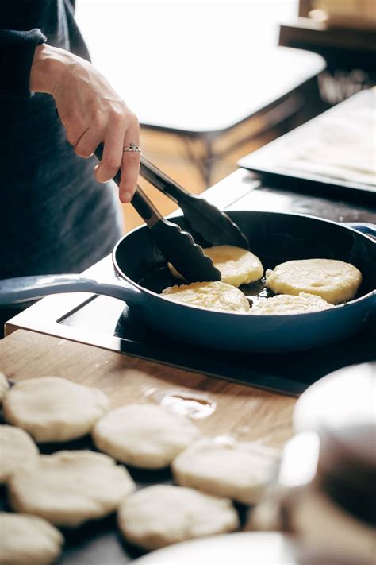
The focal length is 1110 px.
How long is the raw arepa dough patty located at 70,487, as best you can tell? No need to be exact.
About 9cm

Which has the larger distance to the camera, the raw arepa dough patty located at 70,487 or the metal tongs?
The metal tongs

